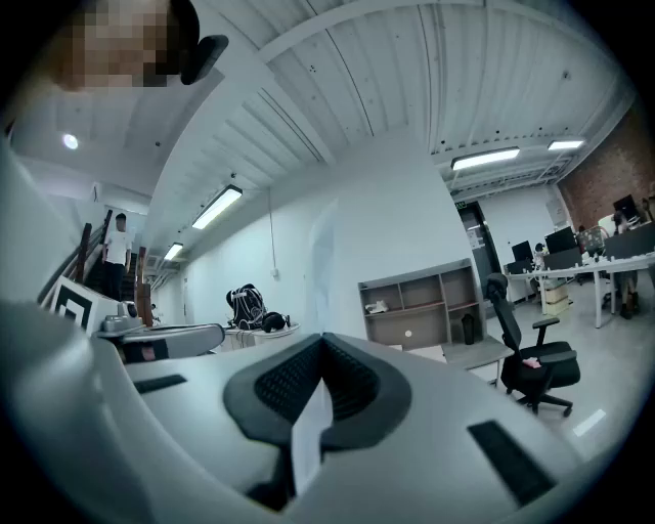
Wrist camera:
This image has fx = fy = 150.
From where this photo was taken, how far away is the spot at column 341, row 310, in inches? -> 55.1
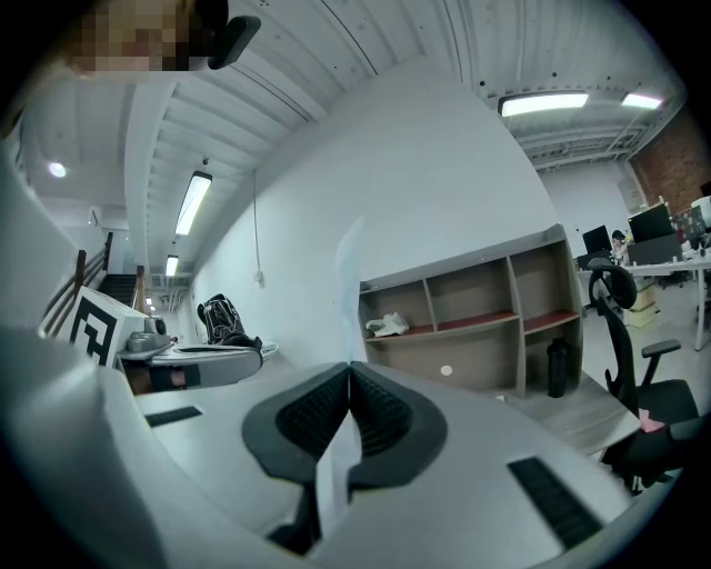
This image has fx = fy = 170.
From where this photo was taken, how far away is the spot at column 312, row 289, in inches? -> 42.2
